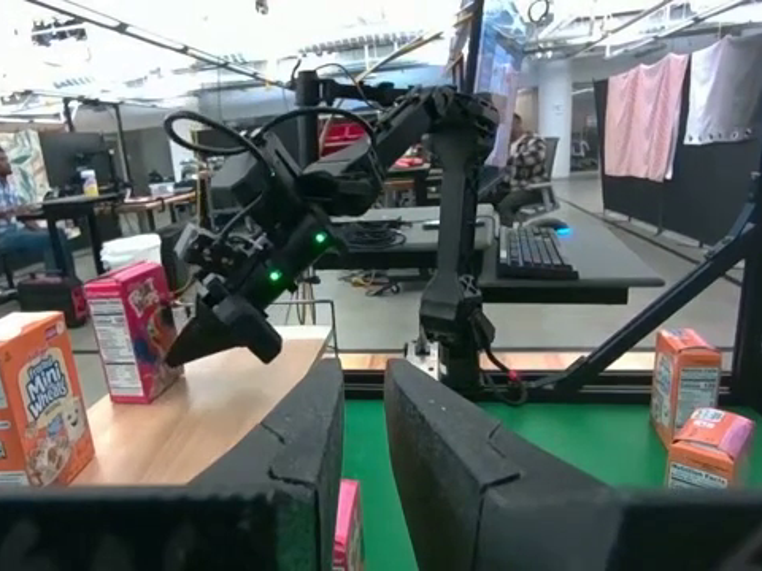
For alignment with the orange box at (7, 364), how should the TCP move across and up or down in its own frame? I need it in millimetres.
206 mm to the left, 97 mm down
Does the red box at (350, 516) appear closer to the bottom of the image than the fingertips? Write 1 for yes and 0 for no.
1
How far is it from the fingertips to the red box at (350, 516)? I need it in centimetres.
around 28.2 cm
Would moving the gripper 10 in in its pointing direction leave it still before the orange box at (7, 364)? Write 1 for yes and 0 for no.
0
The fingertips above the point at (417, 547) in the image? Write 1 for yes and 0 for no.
1
